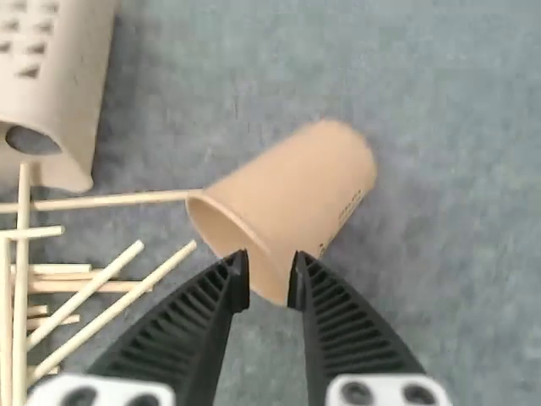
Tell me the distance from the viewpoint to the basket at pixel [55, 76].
196 mm

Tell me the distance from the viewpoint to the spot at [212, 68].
275 mm

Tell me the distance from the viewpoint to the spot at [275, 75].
275 mm

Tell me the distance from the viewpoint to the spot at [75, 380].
73 mm

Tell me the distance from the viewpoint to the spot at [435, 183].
247 mm

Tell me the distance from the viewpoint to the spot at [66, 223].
227 mm

